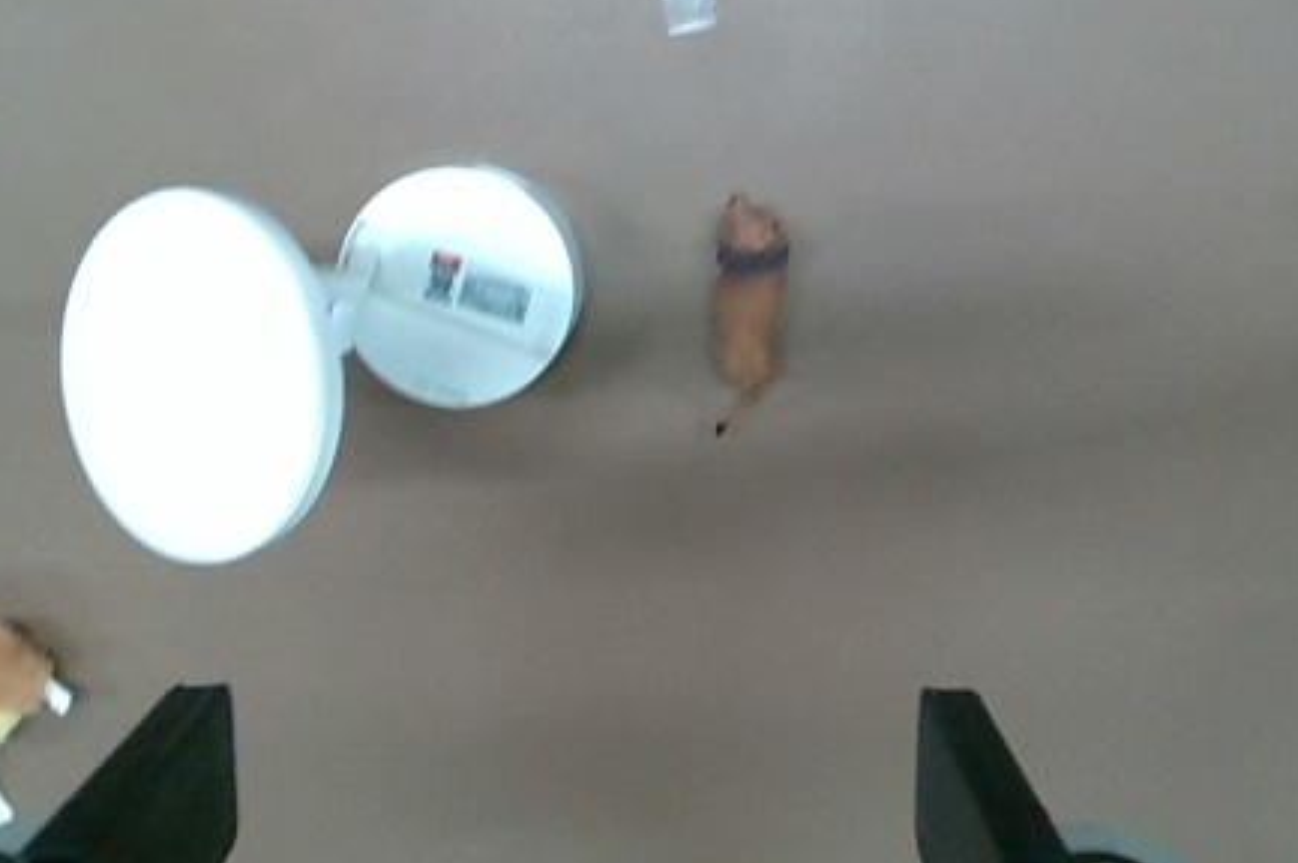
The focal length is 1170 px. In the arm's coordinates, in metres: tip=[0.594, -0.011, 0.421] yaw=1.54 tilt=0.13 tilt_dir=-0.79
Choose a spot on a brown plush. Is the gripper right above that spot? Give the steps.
Brown plush: pixel (753, 247)
Spot straight below the gripper: (707, 246)
Error right in the picture ≈ 0.024 m
Error up in the picture ≈ 0.011 m
Picture right, in the arm's axes = (cos(yaw), sin(yaw)) = (cos(1.54), sin(1.54)) = (0.031, 1.000)
Picture up, in the arm's axes = (-sin(yaw), cos(yaw)) = (-1.000, 0.031)
Move = error right × picture right + error up × picture up = 0.024 × (0.031, 1.000) + 0.011 × (-1.000, 0.031) = (-0.010, 0.024) m
Goal = tip + move = (0.594, -0.011) + (-0.010, 0.024) = (0.584, 0.013) m
Distance to move = √((-0.010)² + 0.024²) = 0.026 m
Lined up (within 0.02 m)? 0.026 ≥ 0.02, so no
